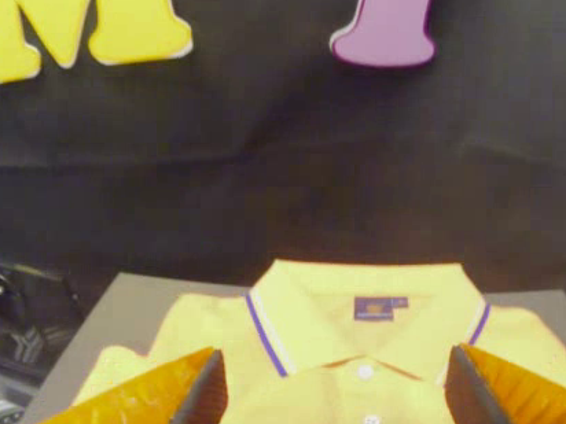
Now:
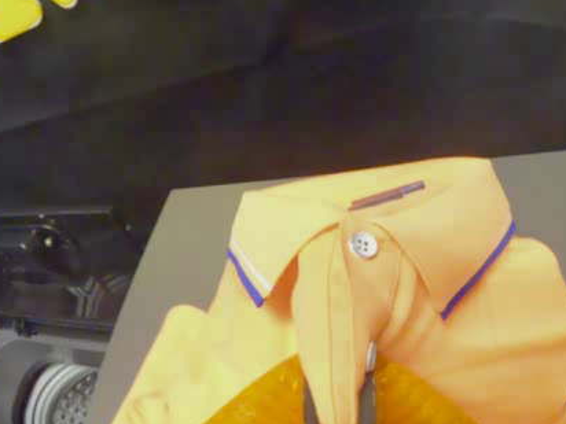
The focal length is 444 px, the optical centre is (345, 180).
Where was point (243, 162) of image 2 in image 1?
[199, 252]
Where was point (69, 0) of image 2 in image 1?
[67, 60]
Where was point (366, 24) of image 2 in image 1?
[339, 135]
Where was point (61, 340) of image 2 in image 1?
out of view
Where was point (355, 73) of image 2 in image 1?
[321, 181]
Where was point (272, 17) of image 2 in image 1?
[251, 115]
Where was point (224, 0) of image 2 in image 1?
[211, 91]
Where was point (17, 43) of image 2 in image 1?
[11, 88]
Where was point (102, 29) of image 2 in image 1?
[92, 95]
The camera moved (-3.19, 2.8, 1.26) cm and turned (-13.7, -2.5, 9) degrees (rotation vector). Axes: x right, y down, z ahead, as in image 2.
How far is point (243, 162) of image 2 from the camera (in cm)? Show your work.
Match in image 1: (199, 252)
Lens distortion: too large to triangulate
Depth ≈ 70.3 cm
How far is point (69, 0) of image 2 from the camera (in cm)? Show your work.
Match in image 1: (67, 60)
Lens distortion: too large to triangulate
Depth ≈ 46.8 cm
